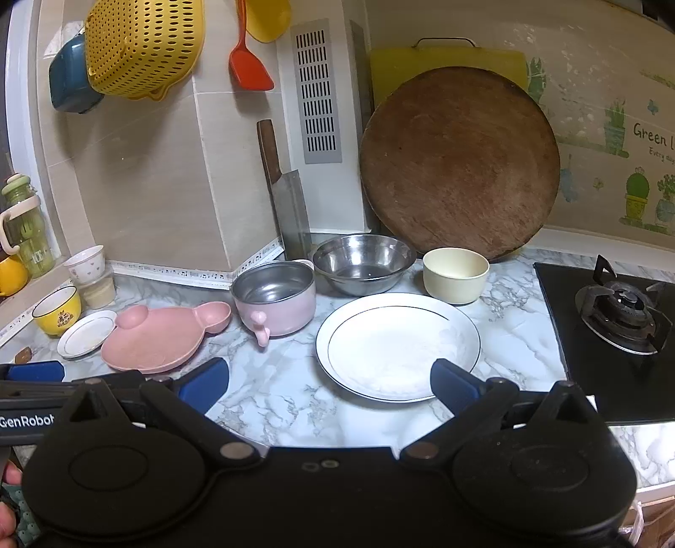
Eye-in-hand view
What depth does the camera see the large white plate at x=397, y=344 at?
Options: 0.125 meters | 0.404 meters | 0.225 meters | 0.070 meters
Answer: 0.404 meters
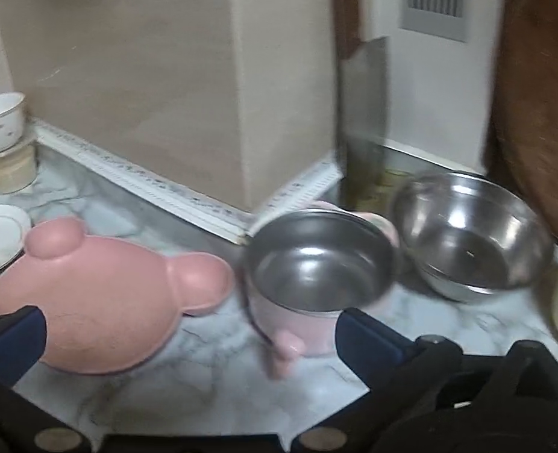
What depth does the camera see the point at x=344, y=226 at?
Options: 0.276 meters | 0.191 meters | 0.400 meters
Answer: 0.400 meters
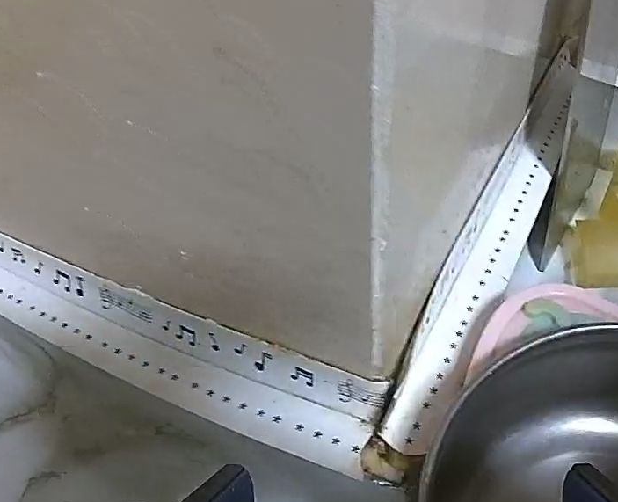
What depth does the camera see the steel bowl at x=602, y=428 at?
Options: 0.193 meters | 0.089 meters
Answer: 0.193 meters
